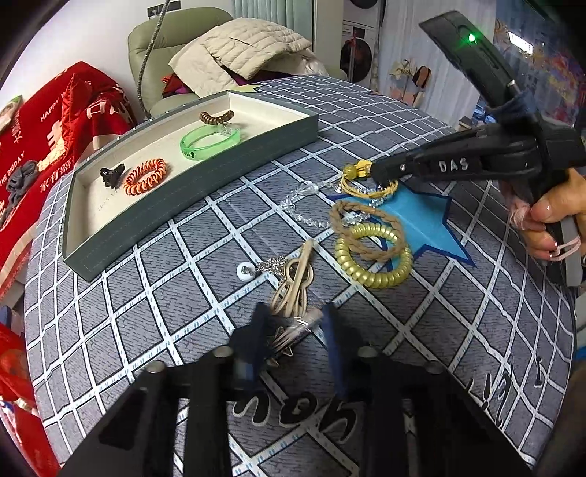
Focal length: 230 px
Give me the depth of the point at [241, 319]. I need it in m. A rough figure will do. About 0.13 meters.
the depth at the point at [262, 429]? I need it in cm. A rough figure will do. About 9 centimeters.
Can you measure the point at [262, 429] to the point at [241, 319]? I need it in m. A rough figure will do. About 0.07 meters.
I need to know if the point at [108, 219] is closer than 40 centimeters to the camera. Yep.
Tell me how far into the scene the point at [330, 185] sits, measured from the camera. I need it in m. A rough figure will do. About 0.20 meters.
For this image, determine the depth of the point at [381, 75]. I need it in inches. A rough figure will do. About 72 inches.
